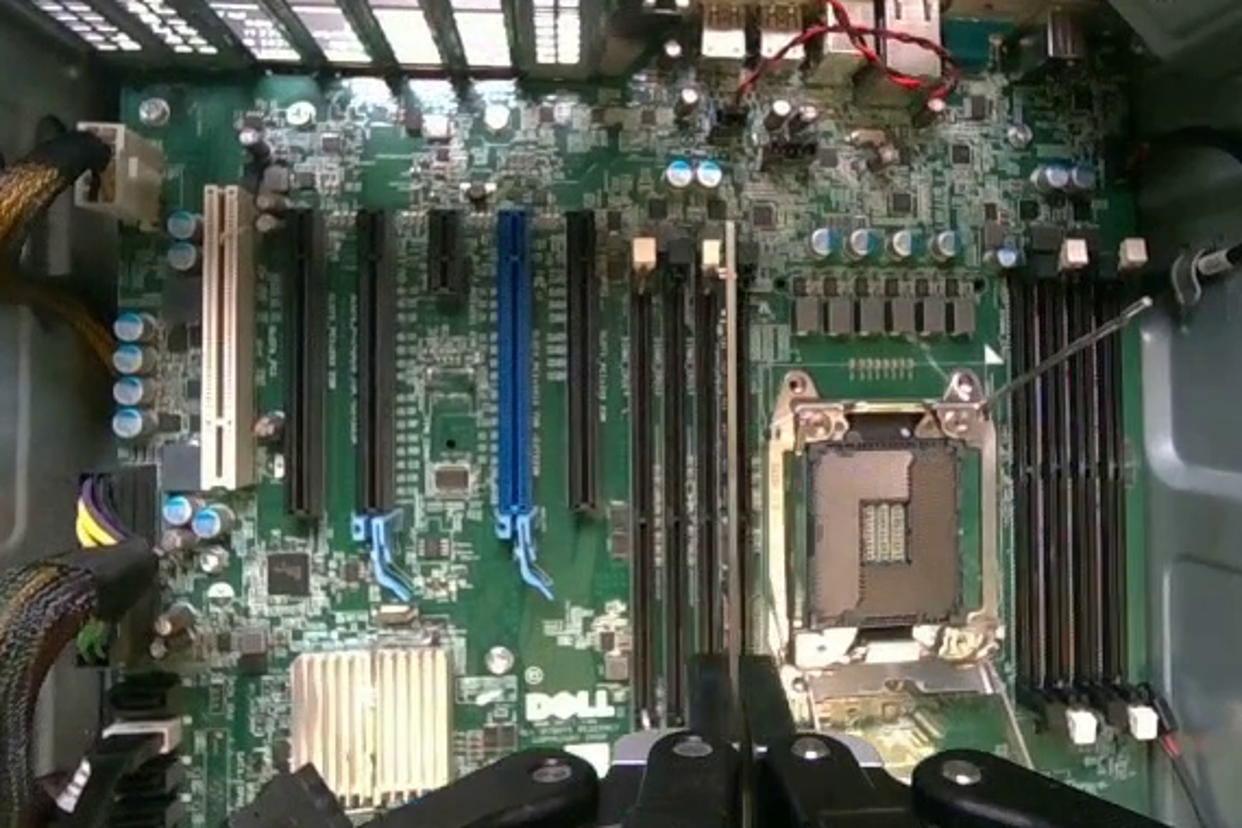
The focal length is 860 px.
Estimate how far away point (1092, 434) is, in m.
0.281
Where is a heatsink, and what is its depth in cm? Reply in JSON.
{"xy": [371, 717], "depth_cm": 24.9}
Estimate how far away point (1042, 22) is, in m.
0.264
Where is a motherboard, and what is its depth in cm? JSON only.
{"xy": [473, 548], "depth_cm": 26.0}
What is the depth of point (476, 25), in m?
0.232
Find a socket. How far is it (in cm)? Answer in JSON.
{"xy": [881, 526], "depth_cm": 27.4}
